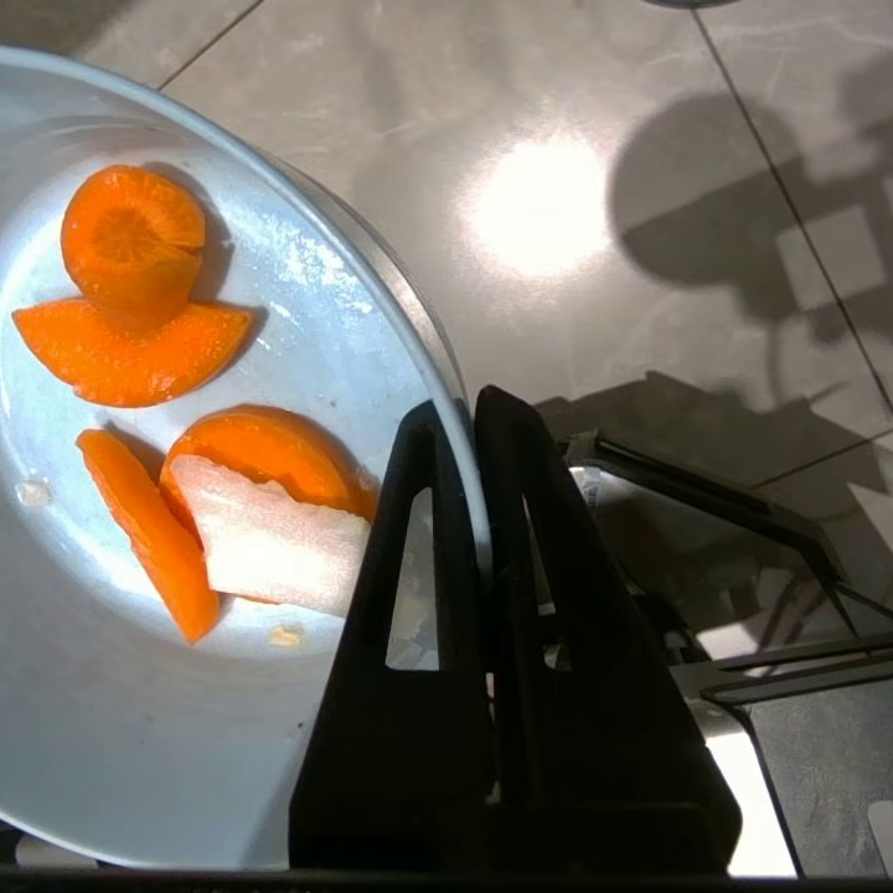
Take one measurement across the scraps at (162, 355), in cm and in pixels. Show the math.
Physical size ≈ 3.4 cm
Edges: (31, 351), (235, 358)
Apparent size = sqrt((235 - 31)^2 + (358 - 351)^2) = 204 px
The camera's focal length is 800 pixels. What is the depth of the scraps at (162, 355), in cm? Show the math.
Depth = focal length * physical size / apparent size = 800 * 3.4 / 204 = 13.3 cm
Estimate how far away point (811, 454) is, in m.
0.703
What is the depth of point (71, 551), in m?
0.149
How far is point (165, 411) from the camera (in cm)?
13.6
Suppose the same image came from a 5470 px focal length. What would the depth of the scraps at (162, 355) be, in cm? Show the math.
Depth = focal length * physical size / apparent size = 5470 * 3.4 / 204 = 91.2 cm
